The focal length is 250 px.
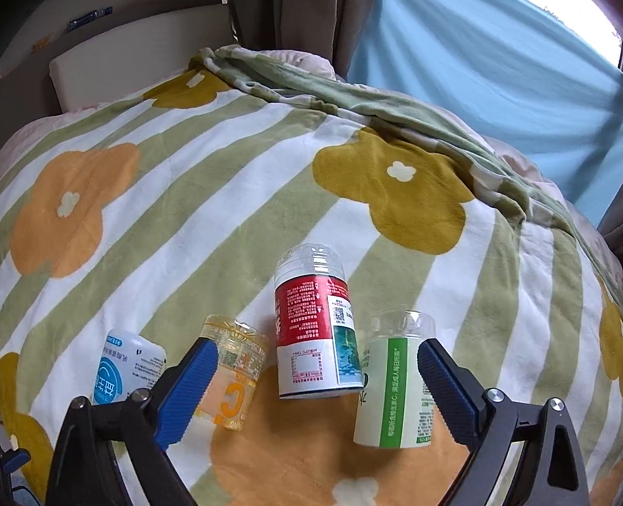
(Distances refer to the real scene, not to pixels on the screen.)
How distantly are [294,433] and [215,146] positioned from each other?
40.0cm

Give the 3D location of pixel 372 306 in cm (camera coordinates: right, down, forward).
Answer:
(6.1, 5.3, 24.5)

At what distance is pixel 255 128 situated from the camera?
0.405m

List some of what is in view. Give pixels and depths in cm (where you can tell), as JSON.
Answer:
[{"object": "orange-label cup", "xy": [233, 386], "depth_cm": 15.3}, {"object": "green-label cup", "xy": [395, 386], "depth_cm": 15.3}, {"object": "blue-label cup", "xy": [124, 370], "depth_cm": 14.0}, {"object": "blue cloth", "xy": [481, 72]}, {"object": "red-label cup", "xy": [313, 339], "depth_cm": 16.8}]

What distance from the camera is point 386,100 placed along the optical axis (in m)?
0.443

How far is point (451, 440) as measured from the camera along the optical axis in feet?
0.533

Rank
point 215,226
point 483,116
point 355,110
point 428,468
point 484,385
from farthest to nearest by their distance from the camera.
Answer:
1. point 483,116
2. point 355,110
3. point 215,226
4. point 484,385
5. point 428,468

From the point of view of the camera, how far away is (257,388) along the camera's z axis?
0.635ft

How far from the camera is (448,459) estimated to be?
0.150m

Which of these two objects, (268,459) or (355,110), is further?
(355,110)

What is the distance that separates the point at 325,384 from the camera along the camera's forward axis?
14.9 cm

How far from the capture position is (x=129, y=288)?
9.26 inches

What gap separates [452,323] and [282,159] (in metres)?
0.314

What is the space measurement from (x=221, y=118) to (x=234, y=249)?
30.3 cm

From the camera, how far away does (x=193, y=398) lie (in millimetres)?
81

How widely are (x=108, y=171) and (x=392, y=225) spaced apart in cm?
44.4

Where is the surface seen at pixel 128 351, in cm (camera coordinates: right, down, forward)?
(-14.4, 7.4, 14.9)
